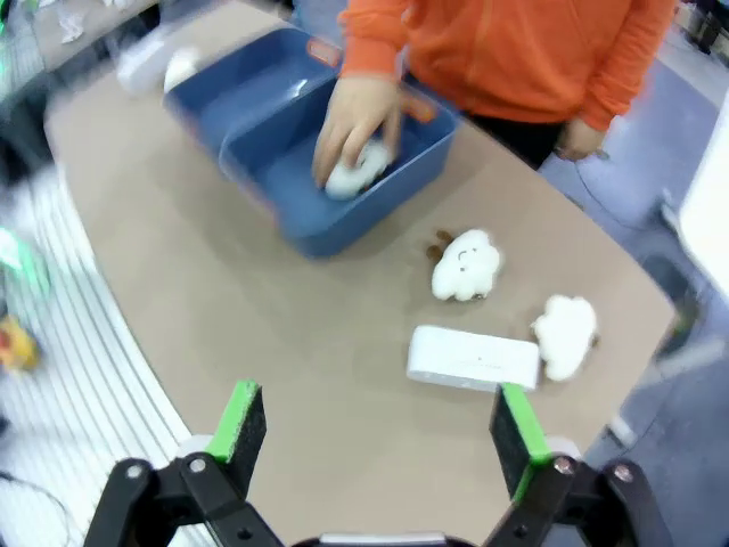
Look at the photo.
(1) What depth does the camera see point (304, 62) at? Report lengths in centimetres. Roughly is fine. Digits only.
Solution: 68
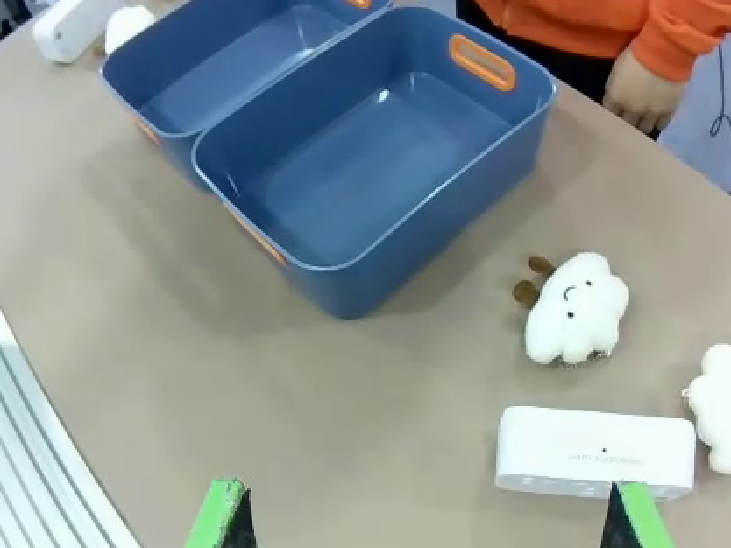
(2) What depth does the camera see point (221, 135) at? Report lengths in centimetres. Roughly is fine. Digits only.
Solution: 55
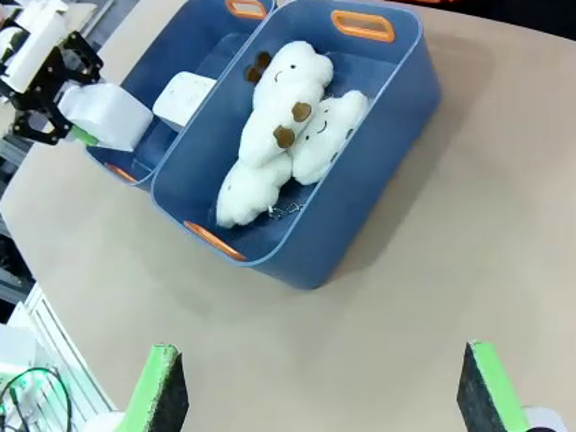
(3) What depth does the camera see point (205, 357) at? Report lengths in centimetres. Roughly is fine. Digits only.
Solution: 50
